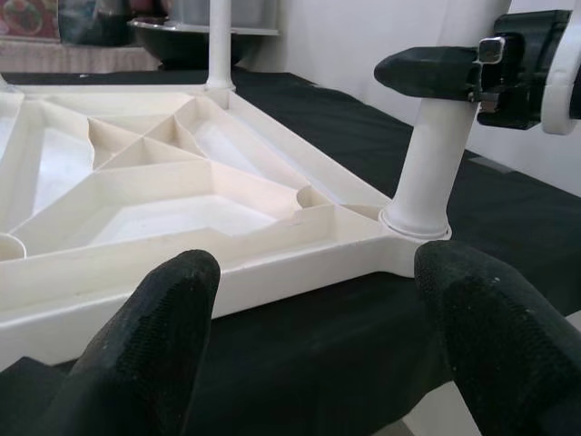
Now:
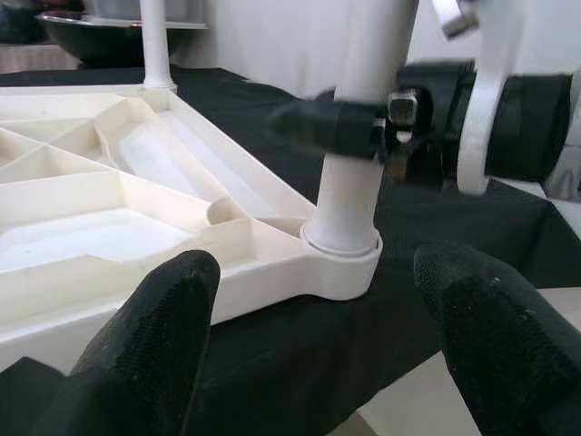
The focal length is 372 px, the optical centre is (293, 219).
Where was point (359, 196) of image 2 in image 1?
[438, 184]
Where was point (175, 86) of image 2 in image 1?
[234, 87]
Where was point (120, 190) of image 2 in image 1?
[209, 177]
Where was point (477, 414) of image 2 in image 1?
on the gripper
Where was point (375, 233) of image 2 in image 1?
[447, 222]
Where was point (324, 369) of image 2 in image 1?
[402, 336]
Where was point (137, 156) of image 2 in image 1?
[211, 150]
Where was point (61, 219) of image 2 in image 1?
[161, 201]
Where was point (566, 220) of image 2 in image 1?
out of view
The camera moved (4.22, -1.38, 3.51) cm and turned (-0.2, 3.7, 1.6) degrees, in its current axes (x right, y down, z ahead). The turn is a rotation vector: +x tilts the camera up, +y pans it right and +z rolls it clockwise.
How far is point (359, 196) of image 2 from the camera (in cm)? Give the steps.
Match in image 1: (438, 184)
Lens distortion: small
Corrected for the turn = (438, 184) rotated by (0.2, -3.7, -1.6) degrees = (410, 180)
Shift in x = 410 − 359 = 51 px
Pixels from centre = 410 − 293 = 117 px
Depth = (focal length × move right − pixels from centre × move ahead) ÷ shift = (372 × 4.22 − 117 × 3.51) ÷ 51 = (1569.84 − 410.67) ÷ 51 = 1159.17 ÷ 51 = 22.7 cm
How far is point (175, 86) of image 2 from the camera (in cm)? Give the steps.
Match in image 1: (234, 87)
Lens distortion: small
Corrected for the turn = (234, 87) rotated by (0.2, -3.7, -1.6) degrees = (205, 86)
Shift in x = 205 − 175 = 30 px
Pixels from centre = 205 − 293 = -88 px
Depth = (focal length × move right − pixels from centre × move ahead) ÷ shift = (372 × 4.22 − (-88) × 3.51) ÷ 30 = (1569.84 − (-308.88)) ÷ 30 = 1878.72 ÷ 30 = 62.6 cm
